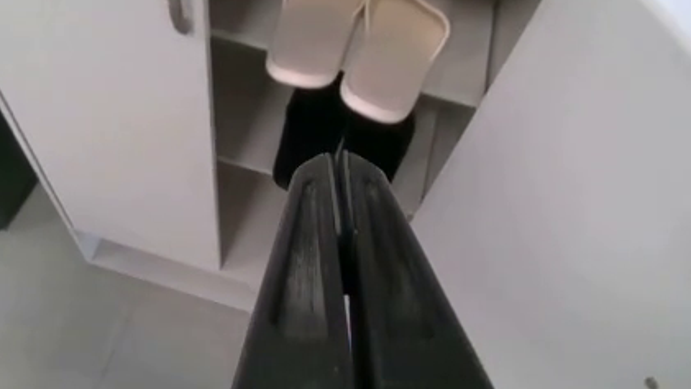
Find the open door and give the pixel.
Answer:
(599, 219)

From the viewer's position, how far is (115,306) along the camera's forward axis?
0.935 m

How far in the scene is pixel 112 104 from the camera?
597 millimetres

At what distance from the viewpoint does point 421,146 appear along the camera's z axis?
29.84 inches

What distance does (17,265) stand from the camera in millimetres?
954

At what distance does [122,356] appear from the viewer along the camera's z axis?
0.898 metres

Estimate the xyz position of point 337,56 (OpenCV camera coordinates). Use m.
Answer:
(-0.010, -0.139, 0.544)

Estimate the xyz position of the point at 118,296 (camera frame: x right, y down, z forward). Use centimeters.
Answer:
(-41.4, 18.6, 94.5)

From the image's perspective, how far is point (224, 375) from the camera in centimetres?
90.2

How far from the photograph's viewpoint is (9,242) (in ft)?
3.187

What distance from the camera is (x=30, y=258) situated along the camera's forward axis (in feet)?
3.157
